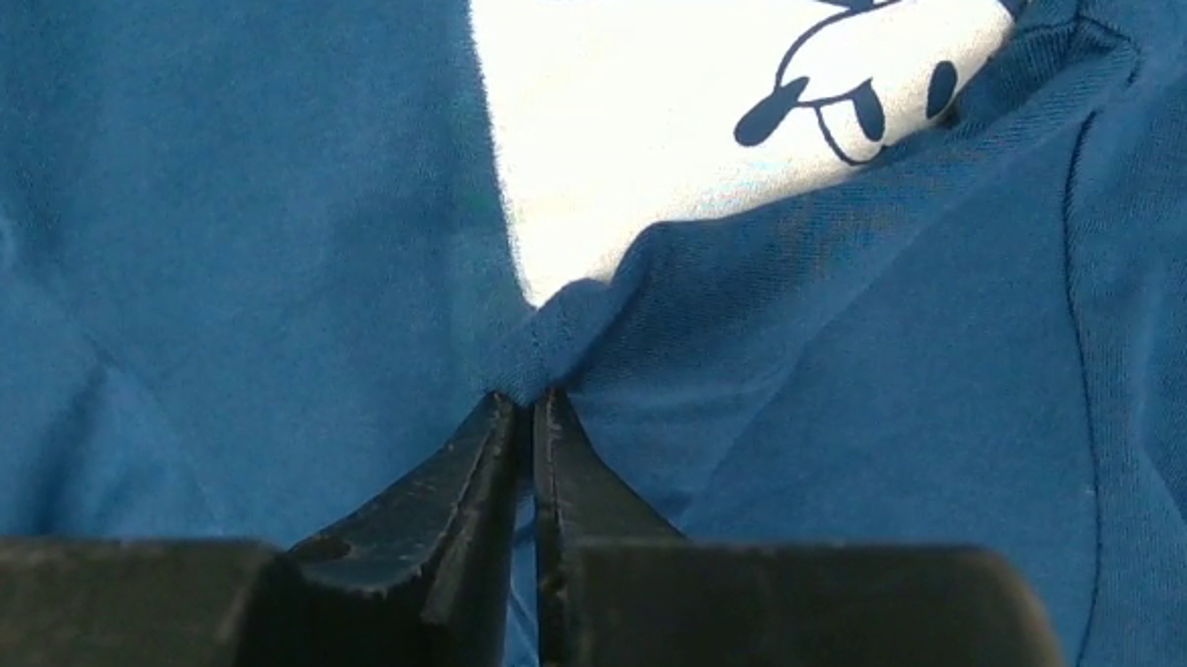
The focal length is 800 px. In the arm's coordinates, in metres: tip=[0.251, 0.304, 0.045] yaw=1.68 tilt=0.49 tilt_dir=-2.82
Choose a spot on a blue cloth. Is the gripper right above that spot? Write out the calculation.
Blue cloth: at (203, 292)
Spot straight below the gripper: (540, 359)
Offset right in the image ≈ -0.079 m
Offset up in the image ≈ 0.008 m
Image right, in the arm's axes = (cos(yaw), sin(yaw)) = (cos(1.68), sin(1.68)) = (-0.109, 0.994)
Image up, in the arm's axes = (-sin(yaw), cos(yaw)) = (-0.994, -0.109)
Move = offset right × image right + offset up × image up = -0.079 × (-0.109, 0.994) + 0.008 × (-0.994, -0.109) = (0.001, -0.079) m
New position = tip + move = (0.251, 0.304) + (0.001, -0.079) = (0.252, 0.225) m
Distance to move = √(0.001² + (-0.079)²) = 0.079 m
Lined up (within 0.02 m)? 0.079 ≥ 0.02, so no
